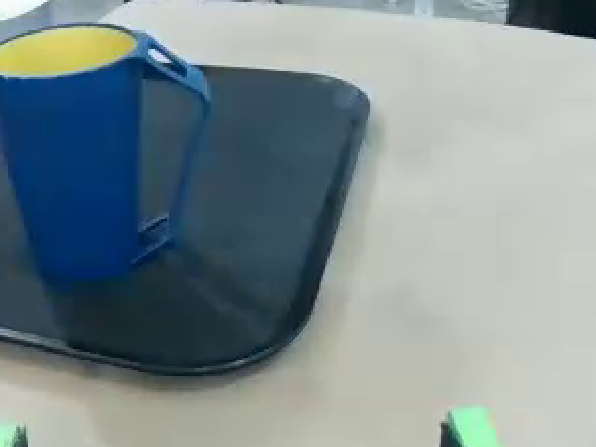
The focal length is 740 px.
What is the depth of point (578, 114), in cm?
55.8
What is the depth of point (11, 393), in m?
0.318
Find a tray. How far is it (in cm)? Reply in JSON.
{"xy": [220, 299], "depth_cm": 36.5}
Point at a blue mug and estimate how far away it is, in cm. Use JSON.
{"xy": [62, 86], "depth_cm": 31.4}
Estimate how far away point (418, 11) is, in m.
1.640
